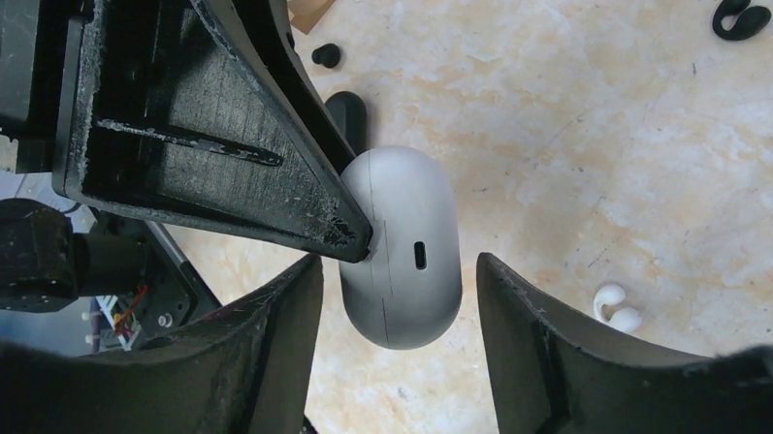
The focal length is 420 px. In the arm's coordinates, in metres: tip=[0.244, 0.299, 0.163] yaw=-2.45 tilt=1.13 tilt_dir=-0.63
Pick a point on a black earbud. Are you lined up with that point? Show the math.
Black earbud: at (755, 16)
Spot straight below the gripper: (400, 262)
Offset right in the picture ≈ 0.148 m
Offset up in the picture ≈ 0.136 m
Picture right, in the arm's axes = (cos(yaw), sin(yaw)) = (cos(-2.45), sin(-2.45)) = (-0.770, -0.638)
Picture up, in the arm's axes = (-sin(yaw), cos(yaw)) = (0.638, -0.770)
Move = offset right * picture right + offset up * picture up = 0.148 * (-0.770, -0.638) + 0.136 * (0.638, -0.770) = (-0.027, -0.199) m
New position = tip + move = (0.244, 0.299) + (-0.027, -0.199) = (0.217, 0.100) m
Distance to move = sqrt((-0.027)^2 + (-0.199)^2) = 0.201 m
Lined up (within 0.02 m)? 0.201 >= 0.02, so no
